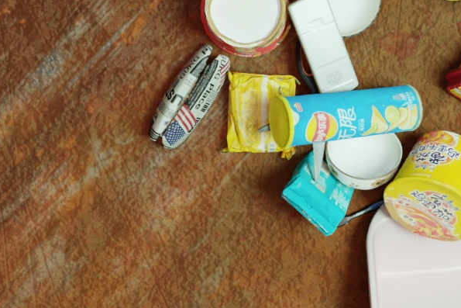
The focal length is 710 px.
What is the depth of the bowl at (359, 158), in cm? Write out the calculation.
Edges: (325, 157), (402, 157)
True size across the line of sight ≈ 11.6 cm
Size in pixels = 402 - 325 = 77 px
Depth = focal length × true size / size in pixels = 710 × 11.6 / 77 = 107.0 cm
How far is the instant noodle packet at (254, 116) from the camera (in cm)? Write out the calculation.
Edges: (260, 74), (260, 152)
True size across the line of sight ≈ 11.7 cm
Size in pixels = 152 - 74 = 78 px
Depth = focal length × true size / size in pixels = 710 × 11.7 / 78 = 106.5 cm
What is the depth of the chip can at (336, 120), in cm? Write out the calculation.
Edges: (268, 123), (423, 109)
True size across the line of sight ≈ 21.7 cm
Size in pixels = √((423 - 268)² + (123 - 109)²) = 156 px
Depth = focal length × true size / size in pixels = 710 × 21.7 / 156 = 98.8 cm
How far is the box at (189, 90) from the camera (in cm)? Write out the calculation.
Edges: (227, 55), (163, 146)
True size across the line of sight ≈ 16.3 cm
Size in pixels = √((227 - 163)² + (146 - 55)²) = 111 px
Depth = focal length × true size / size in pixels = 710 × 16.3 / 111 = 104.3 cm
